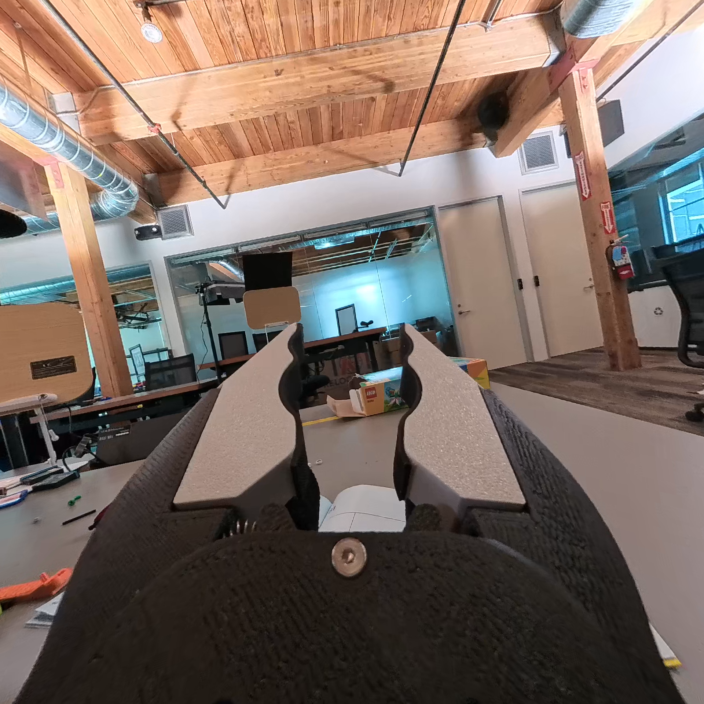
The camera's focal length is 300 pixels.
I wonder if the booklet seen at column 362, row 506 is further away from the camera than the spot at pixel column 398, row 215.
no
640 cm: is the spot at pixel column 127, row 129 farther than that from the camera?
no
